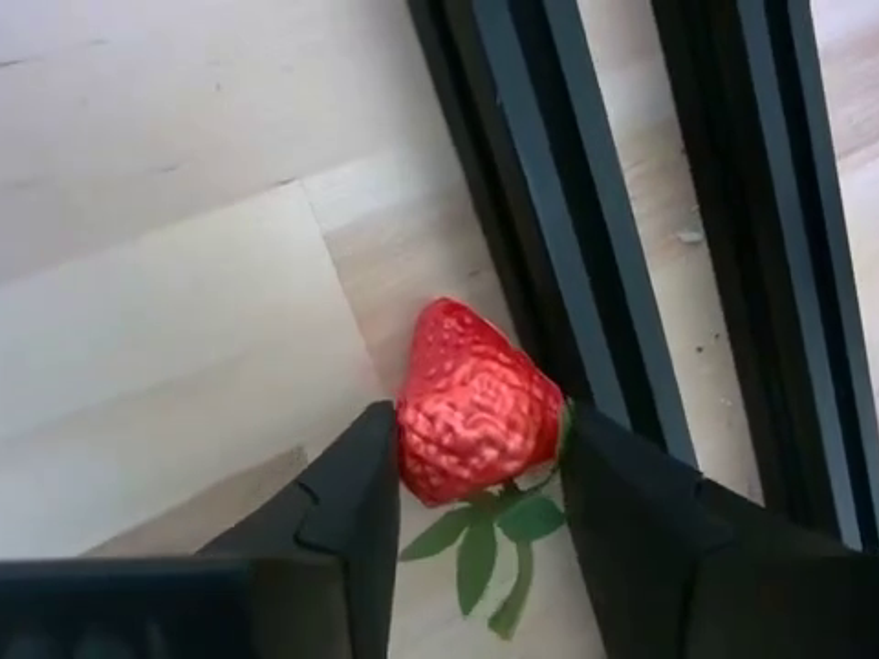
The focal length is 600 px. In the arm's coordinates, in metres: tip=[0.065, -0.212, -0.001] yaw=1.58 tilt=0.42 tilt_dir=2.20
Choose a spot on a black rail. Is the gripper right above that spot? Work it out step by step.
Black rail: pixel (588, 238)
Spot straight below the gripper: (496, 430)
Offset right in the image: about 0.014 m
Offset up in the image: about 0.034 m
Image right, in the arm's axes = (cos(yaw), sin(yaw)) = (cos(1.58), sin(1.58)) = (-0.009, 1.000)
Image up, in the arm's axes = (-sin(yaw), cos(yaw)) = (-1.000, -0.009)
Move = offset right * image right + offset up * image up = 0.014 * (-0.009, 1.000) + 0.034 * (-1.000, -0.009) = (-0.034, 0.014) m
Goal = tip + move = (0.065, -0.212) + (-0.034, 0.014) = (0.031, -0.198) m
Length of the move = sqrt((-0.034)^2 + 0.014^2) = 0.037 m
Lined up (within 0.02 m)? 0.037 >= 0.02, so no
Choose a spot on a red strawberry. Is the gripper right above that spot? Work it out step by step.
Red strawberry: pixel (477, 412)
Spot straight below the gripper: (496, 430)
Offset right in the image: about -0.009 m
Offset up in the image: about 0.007 m
Image right, in the arm's axes = (cos(yaw), sin(yaw)) = (cos(1.58), sin(1.58)) = (-0.009, 1.000)
Image up, in the arm's axes = (-sin(yaw), cos(yaw)) = (-1.000, -0.009)
Move = offset right * image right + offset up * image up = -0.009 * (-0.009, 1.000) + 0.007 * (-1.000, -0.009) = (-0.007, -0.009) m
Goal = tip + move = (0.065, -0.212) + (-0.007, -0.009) = (0.058, -0.221) m
Length of the move = sqrt((-0.007)^2 + (-0.009)^2) = 0.011 m
Lined up (within 0.02 m)? 0.011 < 0.02, so yes
